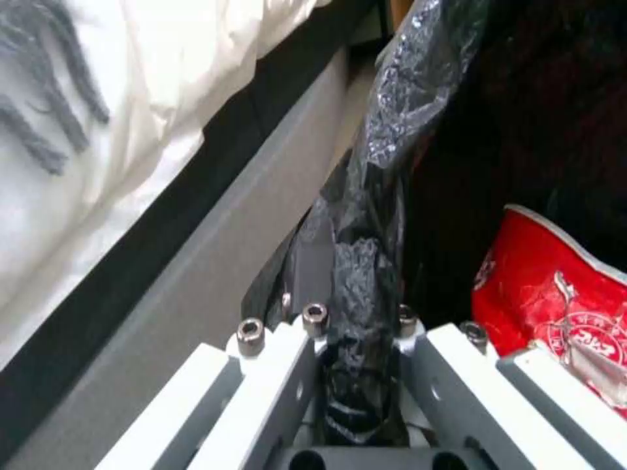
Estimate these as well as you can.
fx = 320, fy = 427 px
- Need to know the nearer one: the surface at x=270, y=215 or the red-and-white packet near x=556, y=294.
- the red-and-white packet near x=556, y=294
- Find the distance between the surface at x=89, y=50 and the camera. Roughly is fine.
- 304 millimetres
- Is it the case that the surface at x=57, y=68 is closer to the camera than the surface at x=268, y=68? Return a boolean.
- true
- How far into the scene is the surface at x=602, y=100, counting from the camera? Roughly is fine.
- 153 millimetres
- Give the depth of the surface at x=19, y=143 relative to the camera. Roughly is fine.
- 257 millimetres
